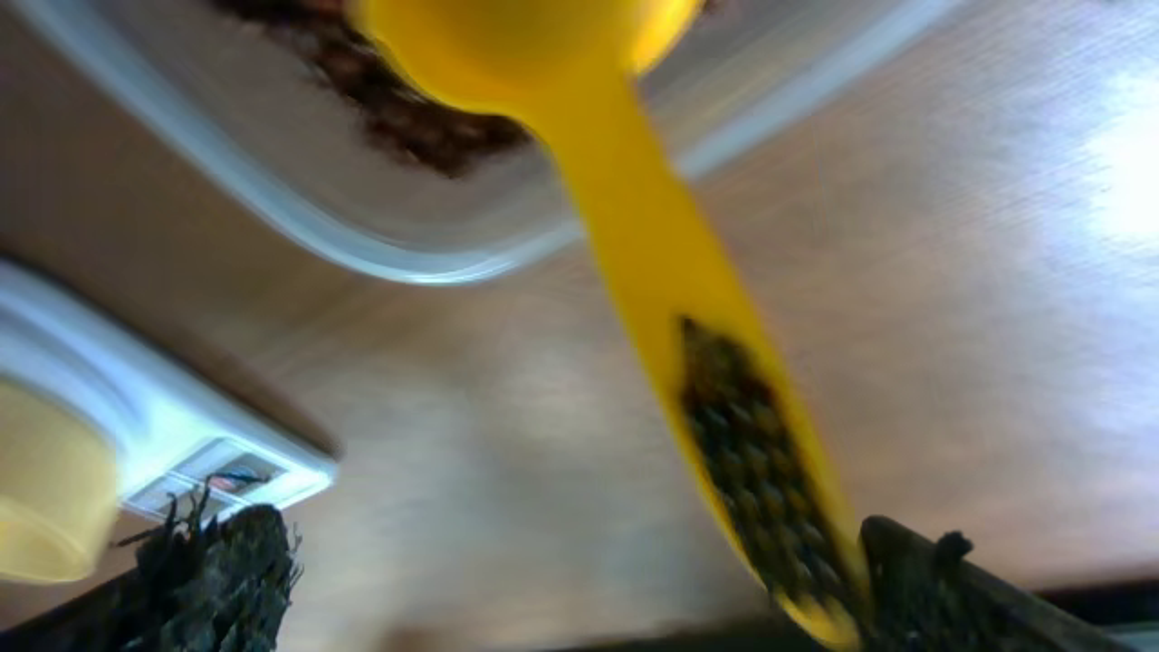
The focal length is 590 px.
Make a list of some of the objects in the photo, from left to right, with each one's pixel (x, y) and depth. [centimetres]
- yellow cup: [58, 489], 25.1 cm
- white kitchen scale: [171, 431], 29.1 cm
- clear plastic container: [229, 98], 11.4 cm

